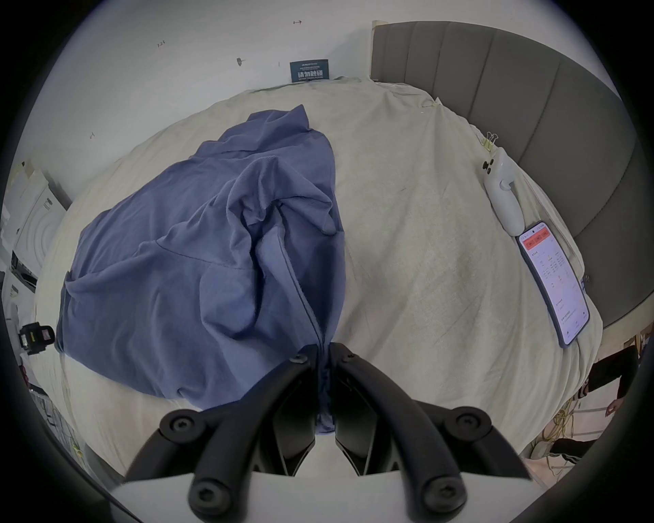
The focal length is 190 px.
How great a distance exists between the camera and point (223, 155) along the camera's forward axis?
0.231 metres

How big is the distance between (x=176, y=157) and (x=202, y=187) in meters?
0.206

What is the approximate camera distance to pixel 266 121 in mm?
242

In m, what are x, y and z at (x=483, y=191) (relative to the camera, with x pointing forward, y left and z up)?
(0.202, -0.220, 0.100)

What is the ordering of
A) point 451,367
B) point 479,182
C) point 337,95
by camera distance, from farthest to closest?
point 337,95 > point 479,182 > point 451,367

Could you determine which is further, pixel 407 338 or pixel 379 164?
pixel 379 164

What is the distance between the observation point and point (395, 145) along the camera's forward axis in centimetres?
23.7

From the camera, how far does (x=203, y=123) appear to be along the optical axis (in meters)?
0.388

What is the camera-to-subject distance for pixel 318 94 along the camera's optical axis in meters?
0.396

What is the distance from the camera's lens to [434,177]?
0.662 feet

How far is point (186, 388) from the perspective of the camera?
109mm

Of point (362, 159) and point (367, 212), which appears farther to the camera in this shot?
point (362, 159)

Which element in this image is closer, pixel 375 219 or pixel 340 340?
pixel 340 340

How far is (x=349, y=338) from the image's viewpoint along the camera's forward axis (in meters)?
0.135

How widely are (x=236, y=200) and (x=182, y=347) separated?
5.25 inches

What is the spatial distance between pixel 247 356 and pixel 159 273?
12.4cm

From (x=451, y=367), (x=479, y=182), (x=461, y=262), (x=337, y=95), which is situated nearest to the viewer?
(x=451, y=367)

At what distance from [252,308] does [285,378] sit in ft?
0.247

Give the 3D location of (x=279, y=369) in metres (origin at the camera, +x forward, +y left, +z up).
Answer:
(0.075, 0.021, -0.047)

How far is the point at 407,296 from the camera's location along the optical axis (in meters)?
0.145

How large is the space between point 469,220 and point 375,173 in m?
0.122

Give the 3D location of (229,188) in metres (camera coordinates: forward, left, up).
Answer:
(0.153, 0.089, 0.067)

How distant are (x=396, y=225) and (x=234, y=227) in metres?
0.145
